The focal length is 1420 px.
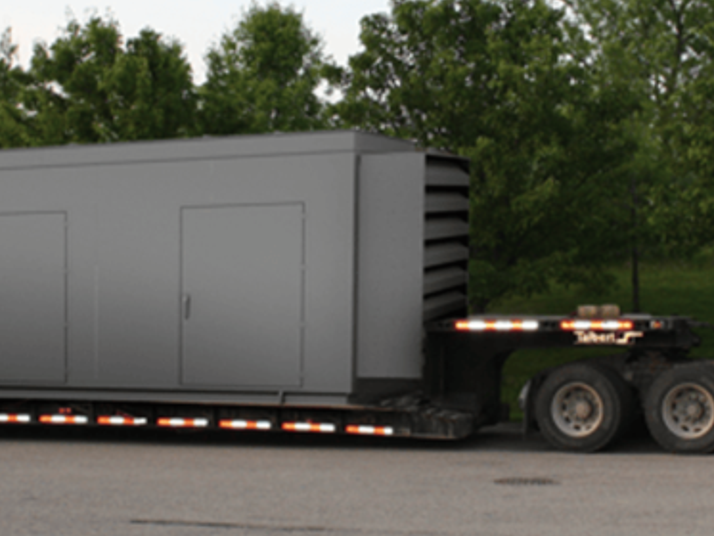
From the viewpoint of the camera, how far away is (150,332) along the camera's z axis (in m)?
13.6

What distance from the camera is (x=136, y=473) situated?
36.7 feet

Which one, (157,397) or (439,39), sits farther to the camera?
(439,39)

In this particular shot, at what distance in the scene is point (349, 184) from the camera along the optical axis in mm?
12751

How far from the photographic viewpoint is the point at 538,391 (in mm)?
12747

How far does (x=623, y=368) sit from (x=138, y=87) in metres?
10.8

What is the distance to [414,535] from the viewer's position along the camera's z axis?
312 inches

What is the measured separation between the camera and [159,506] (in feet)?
30.4

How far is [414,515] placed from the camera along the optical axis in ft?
28.4

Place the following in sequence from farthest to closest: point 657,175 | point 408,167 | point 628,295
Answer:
point 628,295
point 657,175
point 408,167

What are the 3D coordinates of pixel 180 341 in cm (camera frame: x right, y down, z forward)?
(-163, 69, 1342)

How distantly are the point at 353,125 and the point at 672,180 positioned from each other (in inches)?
411

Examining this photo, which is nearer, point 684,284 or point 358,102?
point 358,102

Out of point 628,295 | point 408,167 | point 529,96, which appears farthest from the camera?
point 628,295

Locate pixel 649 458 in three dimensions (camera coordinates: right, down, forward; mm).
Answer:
(2471, 1609, 11803)

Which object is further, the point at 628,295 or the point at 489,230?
the point at 628,295

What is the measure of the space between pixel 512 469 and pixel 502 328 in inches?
74.5

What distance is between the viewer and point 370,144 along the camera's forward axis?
1296 cm

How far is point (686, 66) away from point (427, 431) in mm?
33181

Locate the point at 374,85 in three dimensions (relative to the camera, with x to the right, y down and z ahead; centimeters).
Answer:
(25, -256, 1992)

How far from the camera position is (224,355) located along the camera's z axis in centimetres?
1326

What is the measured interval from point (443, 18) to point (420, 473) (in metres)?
10.2

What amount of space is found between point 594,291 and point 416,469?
33.2ft
